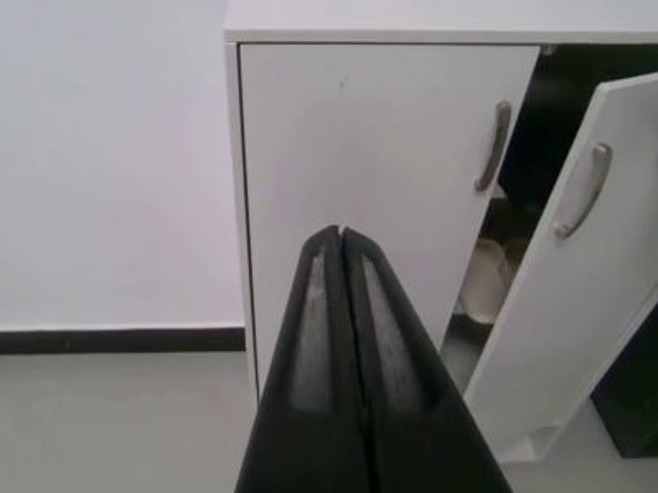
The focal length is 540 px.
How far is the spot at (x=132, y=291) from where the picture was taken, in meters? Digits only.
1.086

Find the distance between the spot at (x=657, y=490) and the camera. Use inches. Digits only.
43.3

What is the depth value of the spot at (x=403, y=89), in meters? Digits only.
0.511

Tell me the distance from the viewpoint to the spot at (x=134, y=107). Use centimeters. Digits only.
82.6

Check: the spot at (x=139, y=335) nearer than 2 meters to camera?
Yep.

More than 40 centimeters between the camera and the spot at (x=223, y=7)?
Yep.

